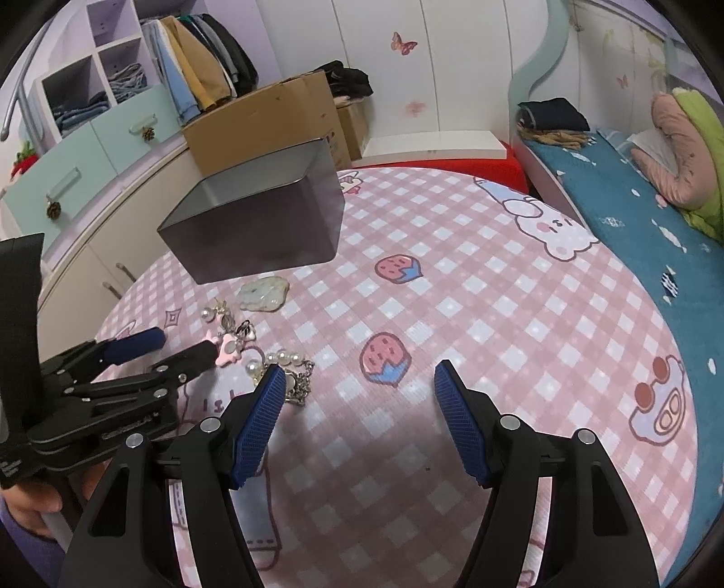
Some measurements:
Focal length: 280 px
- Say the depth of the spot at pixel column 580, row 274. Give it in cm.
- It's 14cm away.
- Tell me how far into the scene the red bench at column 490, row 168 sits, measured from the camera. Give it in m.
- 0.98m, roughly.
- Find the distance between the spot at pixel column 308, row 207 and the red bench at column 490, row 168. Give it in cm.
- My estimate is 112cm.
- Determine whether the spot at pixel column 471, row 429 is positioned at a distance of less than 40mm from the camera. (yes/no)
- no
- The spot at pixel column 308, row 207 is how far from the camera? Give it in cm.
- About 17cm.
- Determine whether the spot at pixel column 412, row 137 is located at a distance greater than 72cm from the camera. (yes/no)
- yes
